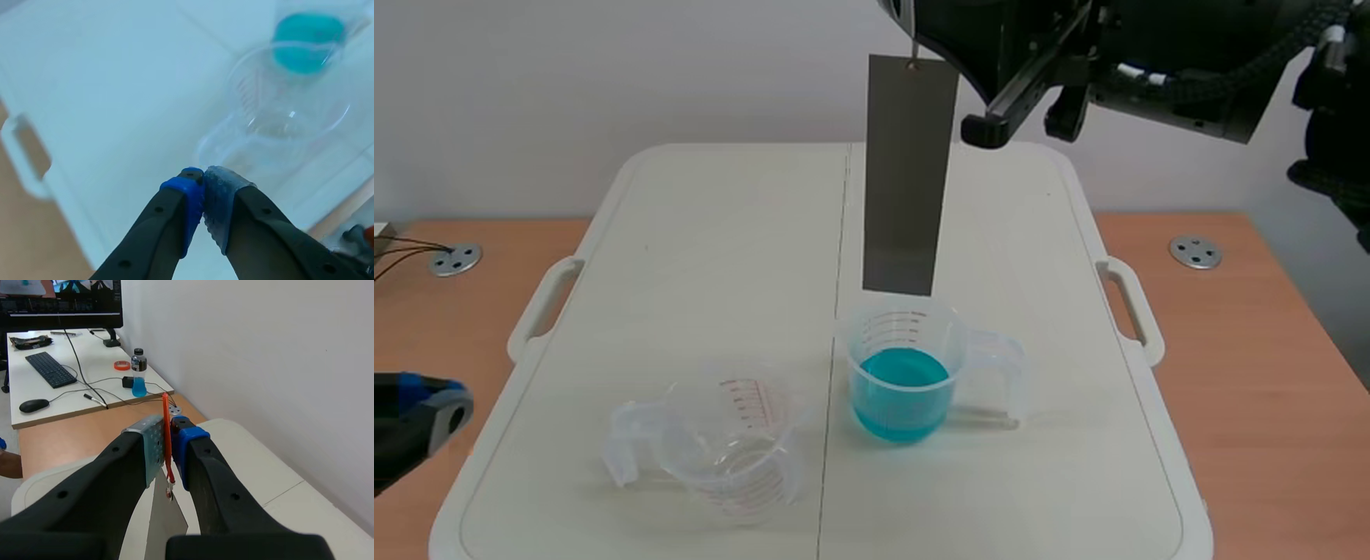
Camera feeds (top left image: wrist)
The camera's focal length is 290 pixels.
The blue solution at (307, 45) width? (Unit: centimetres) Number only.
6.8
